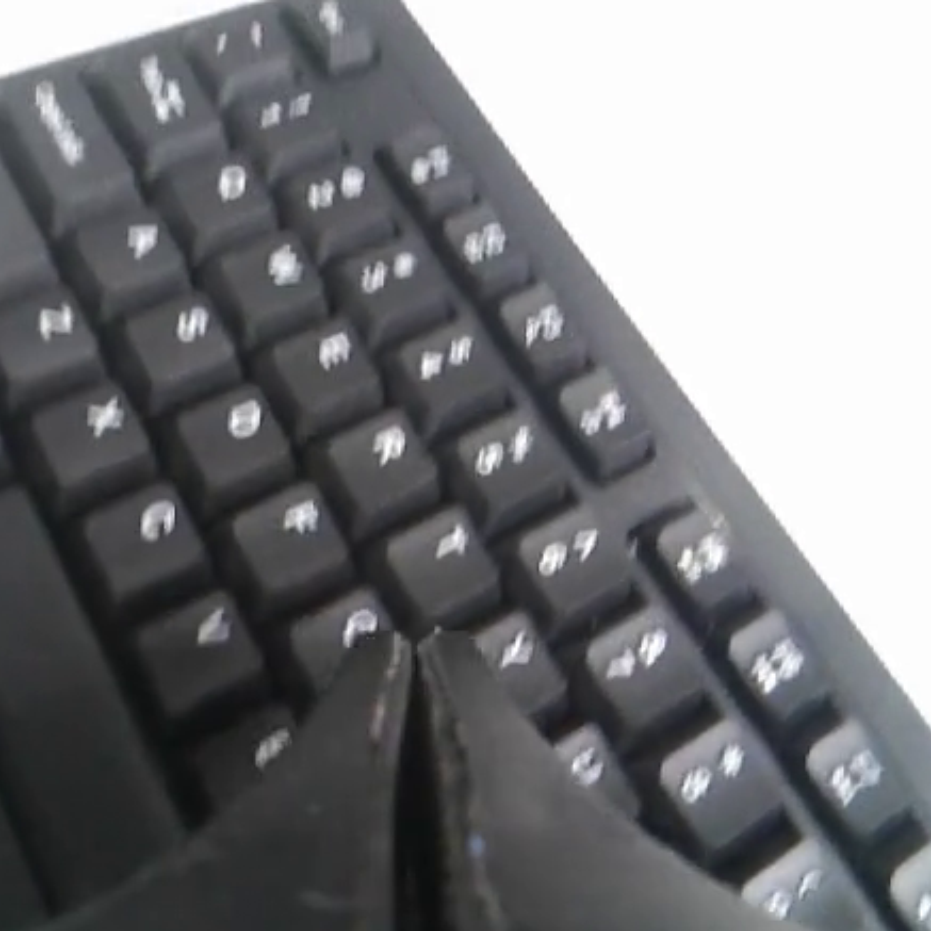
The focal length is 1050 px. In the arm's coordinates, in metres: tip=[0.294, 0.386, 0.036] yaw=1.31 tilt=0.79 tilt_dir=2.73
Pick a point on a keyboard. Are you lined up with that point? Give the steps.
Keyboard: at (175, 363)
Where the gripper would land, going straight down: (375, 795)
Error right in the image ~ -0.034 m
Error up in the image ~ 0.065 m
Image right, in the arm's axes = (cos(yaw), sin(yaw)) = (cos(1.31), sin(1.31)) = (0.258, 0.966)
Image up, in the arm's axes = (-sin(yaw), cos(yaw)) = (-0.966, 0.258)
Move = error right * image right + error up * image up = -0.034 * (0.258, 0.966) + 0.065 * (-0.966, 0.258) = (-0.072, -0.016) m
Target = tip + move = (0.294, 0.386) + (-0.072, -0.016) = (0.222, 0.370) m
Distance to move = sqrt((-0.072)**2 + (-0.016)**2) = 0.074 m
Lined up (within 0.02 m)? 0.074 >= 0.02, so no
